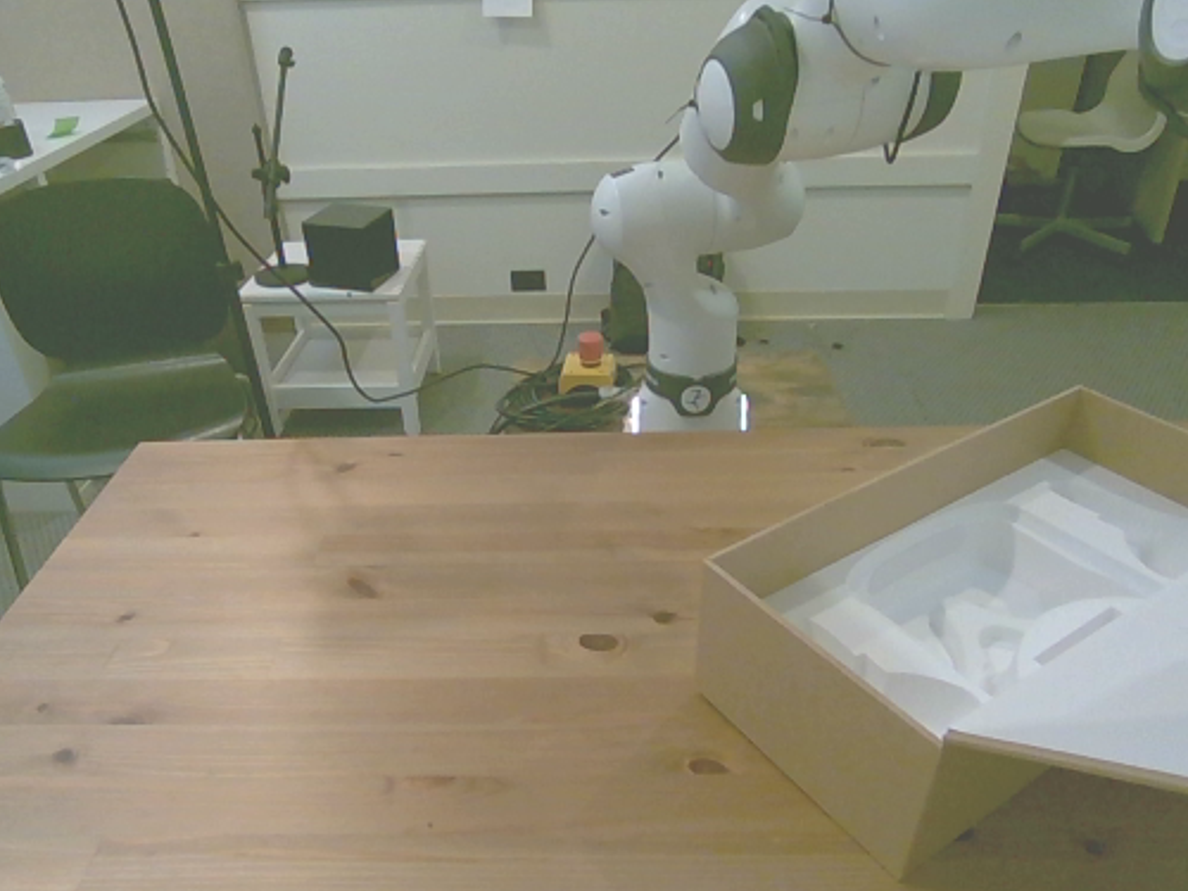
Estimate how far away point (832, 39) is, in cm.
67.9
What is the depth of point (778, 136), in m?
0.732
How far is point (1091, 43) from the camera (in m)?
0.565
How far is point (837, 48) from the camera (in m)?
0.683
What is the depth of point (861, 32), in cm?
63.7
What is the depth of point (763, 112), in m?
0.716
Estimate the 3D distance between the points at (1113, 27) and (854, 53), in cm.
17.5
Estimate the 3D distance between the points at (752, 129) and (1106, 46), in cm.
24.3
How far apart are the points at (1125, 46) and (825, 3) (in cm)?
20.0
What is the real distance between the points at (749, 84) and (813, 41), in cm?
5.3
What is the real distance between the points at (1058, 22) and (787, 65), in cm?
18.9
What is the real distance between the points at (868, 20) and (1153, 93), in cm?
23.5
